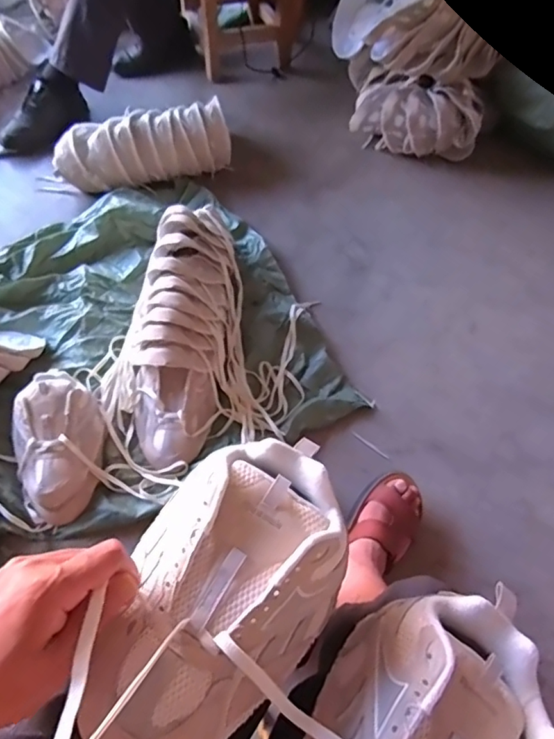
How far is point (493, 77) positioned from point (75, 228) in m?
1.095

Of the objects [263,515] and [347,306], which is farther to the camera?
[347,306]

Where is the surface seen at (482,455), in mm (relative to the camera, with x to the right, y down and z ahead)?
(392, 163, 984)

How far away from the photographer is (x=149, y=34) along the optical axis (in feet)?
4.984

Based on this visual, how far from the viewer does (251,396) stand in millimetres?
988

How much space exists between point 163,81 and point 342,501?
138.5 centimetres

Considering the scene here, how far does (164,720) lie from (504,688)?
231 mm

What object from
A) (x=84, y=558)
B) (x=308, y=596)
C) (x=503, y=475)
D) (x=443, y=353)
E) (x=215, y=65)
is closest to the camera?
(x=84, y=558)

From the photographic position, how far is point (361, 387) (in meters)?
1.077

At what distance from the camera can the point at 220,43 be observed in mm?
1498

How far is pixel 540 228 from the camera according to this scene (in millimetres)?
1318

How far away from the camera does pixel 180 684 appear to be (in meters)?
0.324

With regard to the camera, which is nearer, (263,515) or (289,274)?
(263,515)

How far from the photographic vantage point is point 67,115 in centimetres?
143.2

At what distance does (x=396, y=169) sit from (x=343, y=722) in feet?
4.451

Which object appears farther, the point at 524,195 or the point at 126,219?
the point at 524,195

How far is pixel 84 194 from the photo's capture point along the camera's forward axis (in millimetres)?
1271

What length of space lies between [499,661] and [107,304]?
3.051ft

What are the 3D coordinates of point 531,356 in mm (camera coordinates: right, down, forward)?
(510, -26, 1034)

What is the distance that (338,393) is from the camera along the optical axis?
1.018 m

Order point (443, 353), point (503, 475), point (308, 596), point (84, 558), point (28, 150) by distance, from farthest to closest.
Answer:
1. point (28, 150)
2. point (443, 353)
3. point (503, 475)
4. point (308, 596)
5. point (84, 558)

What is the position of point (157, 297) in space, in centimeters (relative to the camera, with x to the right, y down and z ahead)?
(-20.7, -12.5, 89.3)

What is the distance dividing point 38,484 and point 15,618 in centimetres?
59.6
